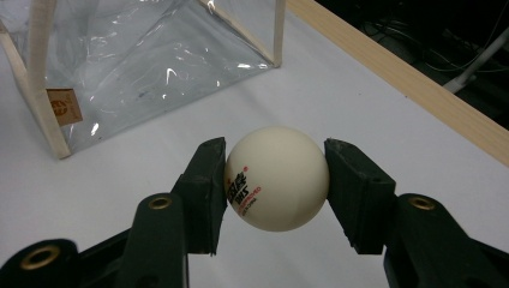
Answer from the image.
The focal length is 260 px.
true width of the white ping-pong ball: 1.3 in
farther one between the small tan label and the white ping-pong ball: the small tan label
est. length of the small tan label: 1.2 in
